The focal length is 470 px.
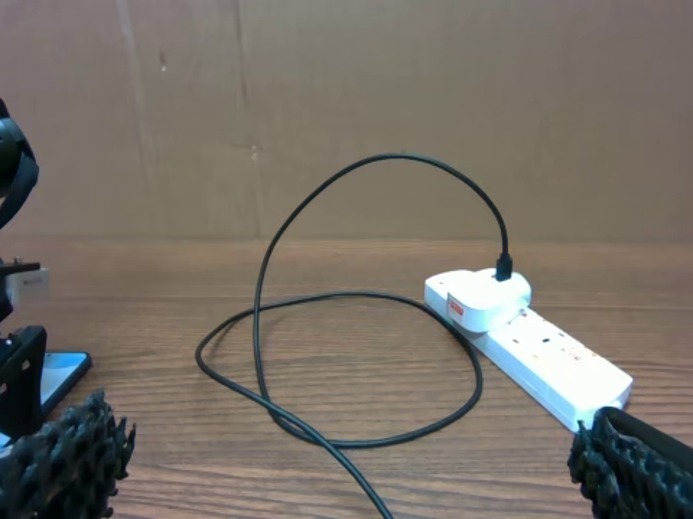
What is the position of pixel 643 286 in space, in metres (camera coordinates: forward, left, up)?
(0.490, -0.320, -0.029)

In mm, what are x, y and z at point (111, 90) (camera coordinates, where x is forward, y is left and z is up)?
(588, 291, 211)

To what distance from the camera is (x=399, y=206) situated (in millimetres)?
614

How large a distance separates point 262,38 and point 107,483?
1.800 ft

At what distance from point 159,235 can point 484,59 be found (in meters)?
0.48

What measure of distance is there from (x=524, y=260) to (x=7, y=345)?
19.81 inches

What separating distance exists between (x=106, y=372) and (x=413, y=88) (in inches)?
17.21

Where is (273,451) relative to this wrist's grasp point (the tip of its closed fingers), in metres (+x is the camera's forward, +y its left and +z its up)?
(0.224, 0.052, -0.096)

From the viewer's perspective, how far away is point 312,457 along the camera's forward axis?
0.31 metres

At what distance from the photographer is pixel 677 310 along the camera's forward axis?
17.52 inches

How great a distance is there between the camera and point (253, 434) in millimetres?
333

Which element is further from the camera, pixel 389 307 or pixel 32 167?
pixel 389 307

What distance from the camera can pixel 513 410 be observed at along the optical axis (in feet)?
1.12

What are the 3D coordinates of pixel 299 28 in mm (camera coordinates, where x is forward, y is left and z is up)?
(537, 53, 266)

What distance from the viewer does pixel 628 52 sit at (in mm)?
508

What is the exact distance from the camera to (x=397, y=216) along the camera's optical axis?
24.43 inches

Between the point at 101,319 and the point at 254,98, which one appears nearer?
the point at 101,319

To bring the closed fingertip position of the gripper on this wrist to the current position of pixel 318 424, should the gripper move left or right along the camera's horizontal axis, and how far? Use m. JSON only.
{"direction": "left", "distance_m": 0.023}

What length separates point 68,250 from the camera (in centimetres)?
63.7

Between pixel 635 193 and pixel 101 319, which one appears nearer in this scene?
pixel 101 319

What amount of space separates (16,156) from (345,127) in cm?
36.5

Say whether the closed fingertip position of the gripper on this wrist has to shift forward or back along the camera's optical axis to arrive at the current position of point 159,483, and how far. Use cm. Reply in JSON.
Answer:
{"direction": "forward", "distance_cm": 20.5}

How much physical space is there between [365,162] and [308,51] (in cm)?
14.5

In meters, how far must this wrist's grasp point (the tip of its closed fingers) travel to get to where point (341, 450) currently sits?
0.24

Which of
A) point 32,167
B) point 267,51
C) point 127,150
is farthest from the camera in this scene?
point 127,150

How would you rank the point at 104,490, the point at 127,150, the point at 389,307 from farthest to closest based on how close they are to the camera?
1. the point at 127,150
2. the point at 389,307
3. the point at 104,490

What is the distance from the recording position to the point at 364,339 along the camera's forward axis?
0.43 meters
